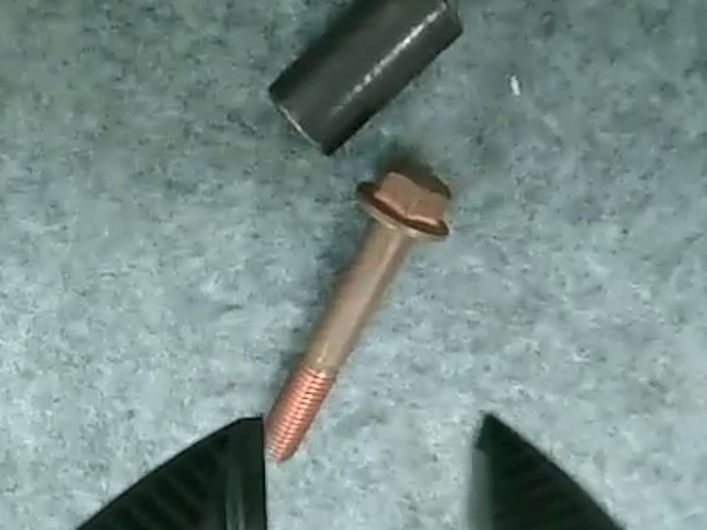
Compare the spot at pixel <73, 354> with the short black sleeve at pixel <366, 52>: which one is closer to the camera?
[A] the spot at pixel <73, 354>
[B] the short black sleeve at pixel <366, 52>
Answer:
[B] the short black sleeve at pixel <366, 52>
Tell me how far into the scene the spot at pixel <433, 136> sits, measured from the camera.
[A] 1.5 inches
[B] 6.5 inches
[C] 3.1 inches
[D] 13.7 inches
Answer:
[B] 6.5 inches
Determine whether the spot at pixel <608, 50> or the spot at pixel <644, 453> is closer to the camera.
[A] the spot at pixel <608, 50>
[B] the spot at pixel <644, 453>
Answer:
[A] the spot at pixel <608, 50>
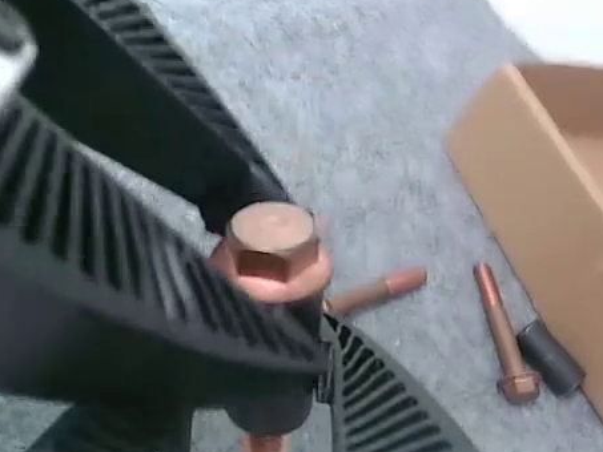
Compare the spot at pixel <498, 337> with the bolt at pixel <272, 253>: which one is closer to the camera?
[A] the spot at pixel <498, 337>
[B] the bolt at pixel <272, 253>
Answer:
[B] the bolt at pixel <272, 253>
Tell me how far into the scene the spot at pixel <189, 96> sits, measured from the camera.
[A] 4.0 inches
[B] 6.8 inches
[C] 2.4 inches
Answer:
[A] 4.0 inches
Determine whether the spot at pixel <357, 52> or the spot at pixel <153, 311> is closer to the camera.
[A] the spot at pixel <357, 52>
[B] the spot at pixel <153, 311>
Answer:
[B] the spot at pixel <153, 311>
